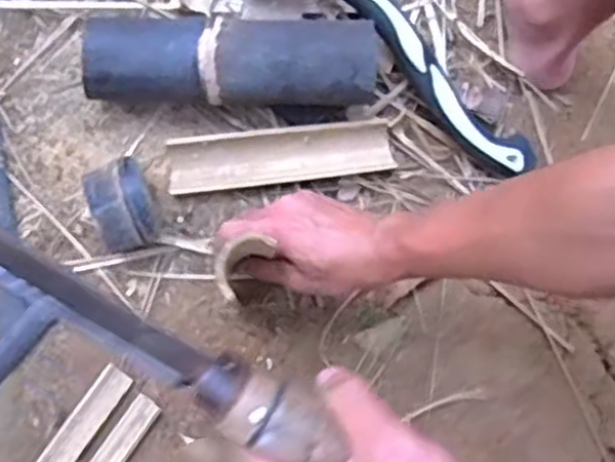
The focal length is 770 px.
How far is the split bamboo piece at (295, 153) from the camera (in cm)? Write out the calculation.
Endpoints: (167, 168), (391, 144)
Real size ≈ 22.0 cm
Size in pixels = √((391 − 167)² + (168 − 144)²) = 225 px
Distance = focal length × real size / size in pixels = 770 × 22.0 / 225 = 75.3 cm
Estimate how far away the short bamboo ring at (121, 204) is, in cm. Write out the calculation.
Endpoints: (108, 163), (145, 248)
Real size ≈ 8.3 cm
Size in pixels = √((145 − 108)² + (248 − 163)²) = 93 px
Distance = focal length × real size / size in pixels = 770 × 8.3 / 93 = 68.7 cm
